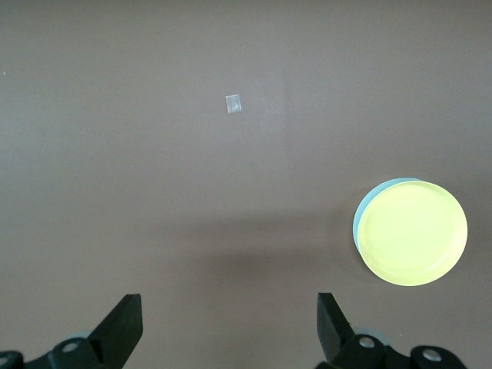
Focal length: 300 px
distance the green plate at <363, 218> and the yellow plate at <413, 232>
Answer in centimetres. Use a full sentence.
As the crow flies, the green plate at <363, 218> to the yellow plate at <413, 232> is 9.3 cm.
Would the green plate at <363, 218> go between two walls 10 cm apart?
No.
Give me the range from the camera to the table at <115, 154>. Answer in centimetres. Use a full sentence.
The estimated depth of the table from the camera is 54.4 cm.
